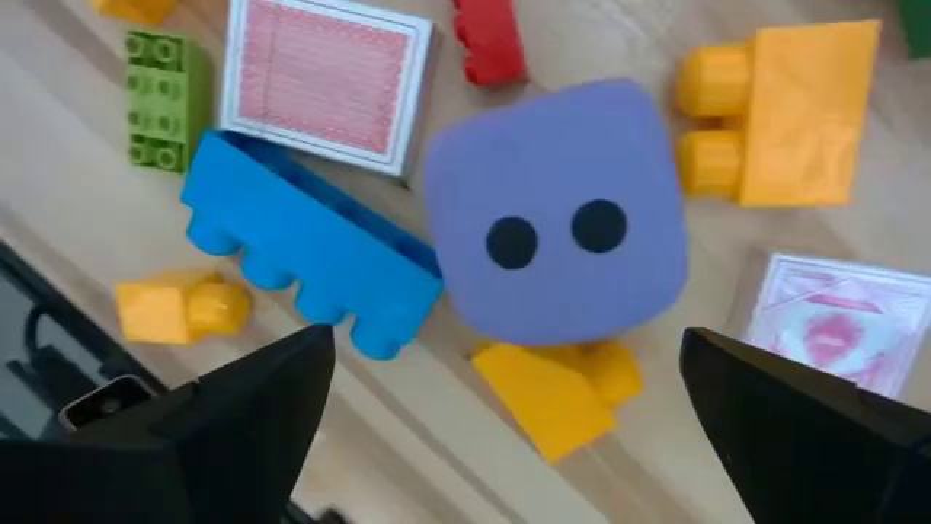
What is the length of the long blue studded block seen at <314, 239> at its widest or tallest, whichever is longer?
Around 5.0 inches long.

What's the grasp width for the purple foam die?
I'd put it at 3.1 inches.

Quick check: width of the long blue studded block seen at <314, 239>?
The long blue studded block seen at <314, 239>: about 2.3 inches.

